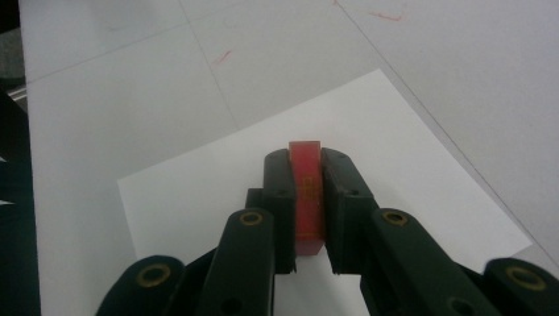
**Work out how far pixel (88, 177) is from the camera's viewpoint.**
5.7 in

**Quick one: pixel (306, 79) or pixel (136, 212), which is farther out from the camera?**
pixel (306, 79)

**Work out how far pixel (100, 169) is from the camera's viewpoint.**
5.8 in

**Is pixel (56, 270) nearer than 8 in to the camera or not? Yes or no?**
yes

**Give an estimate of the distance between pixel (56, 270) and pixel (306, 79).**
6.0 in

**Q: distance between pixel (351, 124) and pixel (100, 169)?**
5.1 in

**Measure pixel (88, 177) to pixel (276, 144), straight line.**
3.8 in

